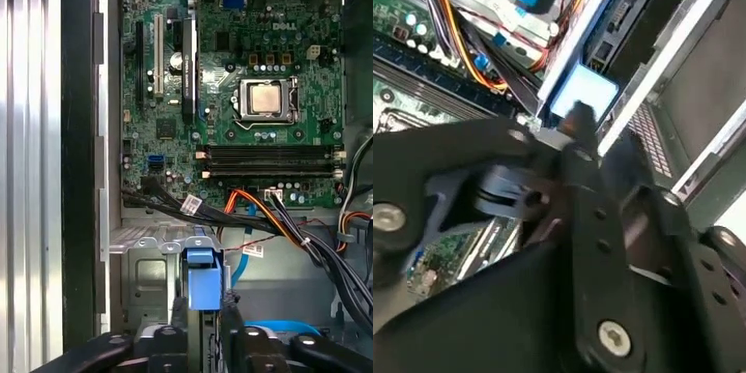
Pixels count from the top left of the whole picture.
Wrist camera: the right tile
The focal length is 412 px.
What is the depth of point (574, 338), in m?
0.063
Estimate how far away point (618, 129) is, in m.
0.199
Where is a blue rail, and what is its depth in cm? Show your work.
Pixel: (584, 89)
Edges: (563, 85), (605, 111)
Size in the image = sqrt((605 - 563)^2 + (111 - 85)^2) = 49 px
Real size ≈ 2.3 cm
Depth = focal length * real size / size in the image = 412 * 2.3 / 49 = 19.3 cm
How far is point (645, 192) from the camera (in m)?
0.128
